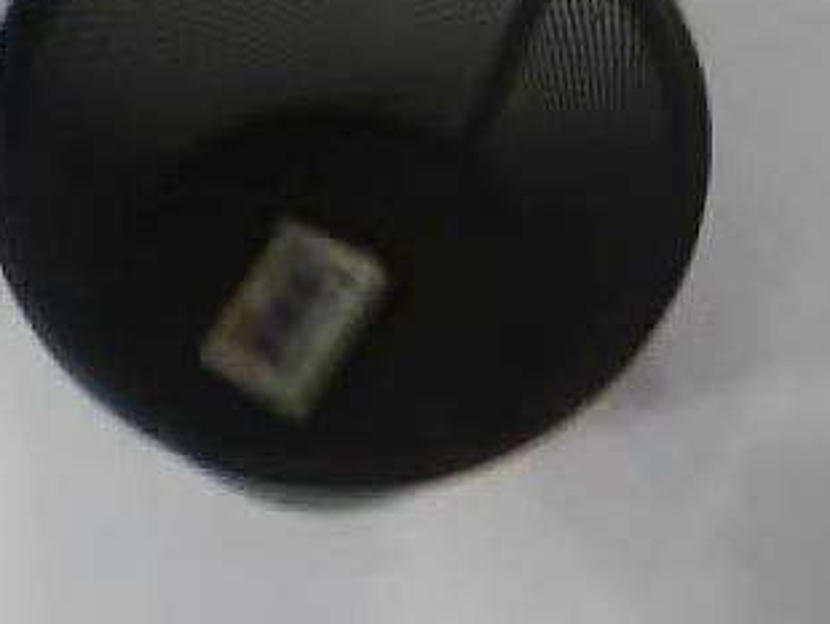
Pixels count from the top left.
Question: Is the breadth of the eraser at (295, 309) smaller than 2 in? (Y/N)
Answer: Y

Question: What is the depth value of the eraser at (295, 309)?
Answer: Its depth is about 24 cm.

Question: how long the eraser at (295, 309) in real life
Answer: It's about 3 cm long.

